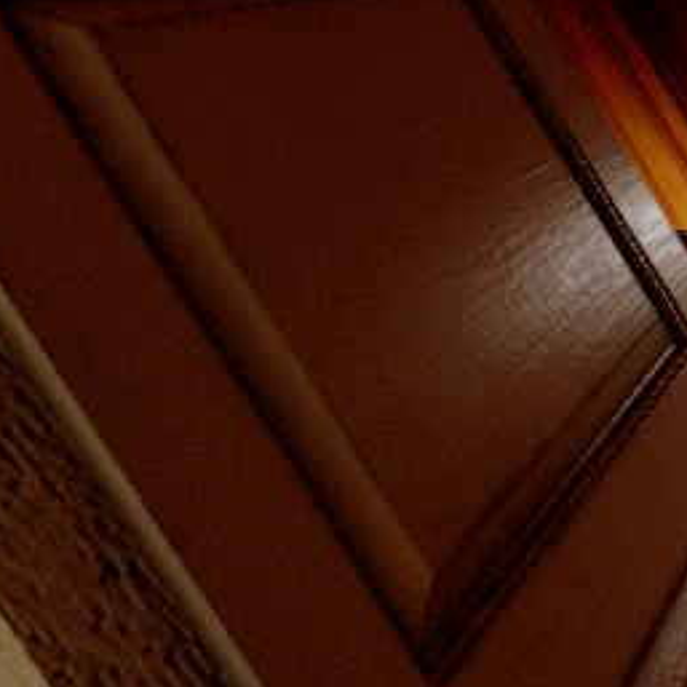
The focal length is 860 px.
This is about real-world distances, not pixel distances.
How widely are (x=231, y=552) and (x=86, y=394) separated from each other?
0.50 ft

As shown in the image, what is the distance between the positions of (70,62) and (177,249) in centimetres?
18

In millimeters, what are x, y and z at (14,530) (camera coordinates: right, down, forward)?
(-217, 123, 527)

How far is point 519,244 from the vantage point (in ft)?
3.58

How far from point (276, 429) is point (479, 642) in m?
0.26

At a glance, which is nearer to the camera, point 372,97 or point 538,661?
point 538,661

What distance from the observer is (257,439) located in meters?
0.67

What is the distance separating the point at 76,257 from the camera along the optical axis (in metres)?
0.62

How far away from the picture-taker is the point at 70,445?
0.58m

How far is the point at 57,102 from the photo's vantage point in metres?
0.71

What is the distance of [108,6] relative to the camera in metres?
0.78

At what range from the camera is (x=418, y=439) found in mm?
801

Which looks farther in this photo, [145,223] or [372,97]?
[372,97]

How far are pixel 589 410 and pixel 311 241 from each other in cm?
43

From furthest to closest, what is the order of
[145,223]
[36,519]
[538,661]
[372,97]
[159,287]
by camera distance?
1. [372,97]
2. [538,661]
3. [145,223]
4. [159,287]
5. [36,519]

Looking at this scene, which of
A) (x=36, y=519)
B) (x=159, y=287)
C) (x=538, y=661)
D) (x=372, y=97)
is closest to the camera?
(x=36, y=519)

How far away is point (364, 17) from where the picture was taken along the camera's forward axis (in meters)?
1.07

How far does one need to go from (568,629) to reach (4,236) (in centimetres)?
62

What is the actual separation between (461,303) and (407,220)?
0.10 m

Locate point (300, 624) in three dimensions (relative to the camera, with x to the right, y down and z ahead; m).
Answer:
(-0.03, 0.21, 0.61)

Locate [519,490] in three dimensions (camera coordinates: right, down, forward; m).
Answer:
(0.17, 0.15, 0.89)

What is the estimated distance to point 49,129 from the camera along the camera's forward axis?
658mm
